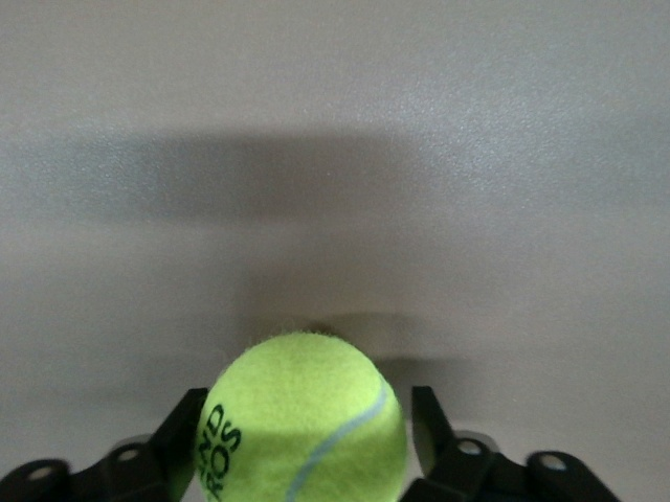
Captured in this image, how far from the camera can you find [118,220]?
14.5 cm

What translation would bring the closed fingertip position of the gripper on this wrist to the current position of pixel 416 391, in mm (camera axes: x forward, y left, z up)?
(-19, -39, 10)

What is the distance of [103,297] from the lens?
0.152 m

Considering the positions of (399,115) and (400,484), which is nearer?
(400,484)

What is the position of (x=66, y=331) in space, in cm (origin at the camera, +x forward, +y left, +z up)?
(15.6, 10.5, -3.0)

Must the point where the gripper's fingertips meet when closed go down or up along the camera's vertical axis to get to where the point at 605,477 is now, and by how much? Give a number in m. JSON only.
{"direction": "down", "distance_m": 0.028}

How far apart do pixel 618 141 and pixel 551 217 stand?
1.23 inches

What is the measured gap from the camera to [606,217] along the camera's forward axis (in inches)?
5.35

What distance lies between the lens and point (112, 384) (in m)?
0.160

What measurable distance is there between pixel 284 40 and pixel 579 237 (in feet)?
0.390

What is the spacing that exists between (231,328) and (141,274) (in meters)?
0.039

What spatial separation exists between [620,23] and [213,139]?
0.134 metres

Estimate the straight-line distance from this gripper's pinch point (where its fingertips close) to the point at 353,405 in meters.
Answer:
0.066

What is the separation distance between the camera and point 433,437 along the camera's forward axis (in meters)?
0.118

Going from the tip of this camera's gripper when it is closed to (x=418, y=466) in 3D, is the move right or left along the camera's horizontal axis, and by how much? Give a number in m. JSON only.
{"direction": "right", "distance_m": 0.043}

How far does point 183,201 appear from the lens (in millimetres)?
143

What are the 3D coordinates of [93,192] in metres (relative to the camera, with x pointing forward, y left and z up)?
(0.144, 0.087, 0.021)

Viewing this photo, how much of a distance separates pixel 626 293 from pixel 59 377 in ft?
0.711

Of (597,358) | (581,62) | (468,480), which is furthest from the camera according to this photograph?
(597,358)

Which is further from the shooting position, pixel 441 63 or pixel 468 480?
pixel 441 63

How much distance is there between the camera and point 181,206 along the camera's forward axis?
0.143 meters

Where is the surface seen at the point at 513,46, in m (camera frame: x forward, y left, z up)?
(0.126, -0.055, 0.065)

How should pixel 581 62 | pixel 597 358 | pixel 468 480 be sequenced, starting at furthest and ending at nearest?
pixel 597 358 > pixel 581 62 > pixel 468 480

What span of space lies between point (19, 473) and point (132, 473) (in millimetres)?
26

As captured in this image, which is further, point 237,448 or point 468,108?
point 468,108

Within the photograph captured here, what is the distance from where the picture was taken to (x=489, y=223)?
138 millimetres

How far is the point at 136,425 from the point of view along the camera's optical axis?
0.163 metres
